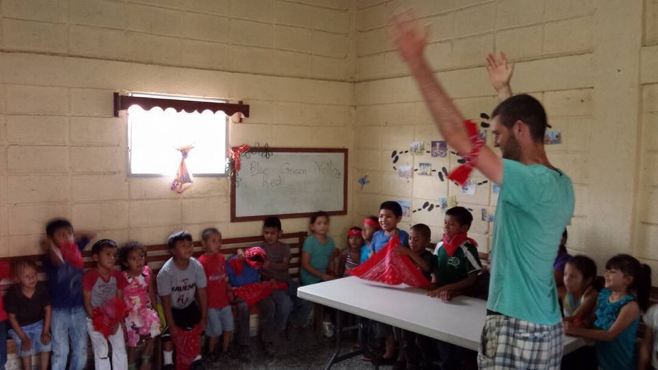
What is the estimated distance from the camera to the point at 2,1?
420 cm

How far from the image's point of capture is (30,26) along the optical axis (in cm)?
432

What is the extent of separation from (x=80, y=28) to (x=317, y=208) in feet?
8.80

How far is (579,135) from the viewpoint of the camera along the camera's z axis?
163 inches

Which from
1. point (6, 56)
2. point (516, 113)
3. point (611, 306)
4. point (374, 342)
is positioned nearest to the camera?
point (516, 113)

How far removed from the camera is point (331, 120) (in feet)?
19.5

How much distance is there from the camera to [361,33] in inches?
237

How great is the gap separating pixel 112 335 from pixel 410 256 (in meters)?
2.26

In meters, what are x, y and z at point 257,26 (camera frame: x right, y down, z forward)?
(-0.67, -1.47, 5.43)

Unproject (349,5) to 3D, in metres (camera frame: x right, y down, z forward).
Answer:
(0.22, -1.85, 6.01)

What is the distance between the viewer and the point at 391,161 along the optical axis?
5.67 meters

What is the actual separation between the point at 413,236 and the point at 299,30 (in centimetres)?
241

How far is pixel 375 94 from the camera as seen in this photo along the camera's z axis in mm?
5844

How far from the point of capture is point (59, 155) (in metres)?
4.50

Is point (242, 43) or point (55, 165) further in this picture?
point (242, 43)

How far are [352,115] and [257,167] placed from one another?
124 centimetres

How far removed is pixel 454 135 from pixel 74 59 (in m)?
3.77

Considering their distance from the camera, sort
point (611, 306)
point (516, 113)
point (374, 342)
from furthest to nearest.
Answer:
1. point (374, 342)
2. point (611, 306)
3. point (516, 113)

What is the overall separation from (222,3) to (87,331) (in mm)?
2973

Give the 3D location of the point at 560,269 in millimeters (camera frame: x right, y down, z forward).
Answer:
(1551, 570, 3906)

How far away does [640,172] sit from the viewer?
379 cm

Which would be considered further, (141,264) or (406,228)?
(406,228)

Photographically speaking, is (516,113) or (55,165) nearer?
(516,113)
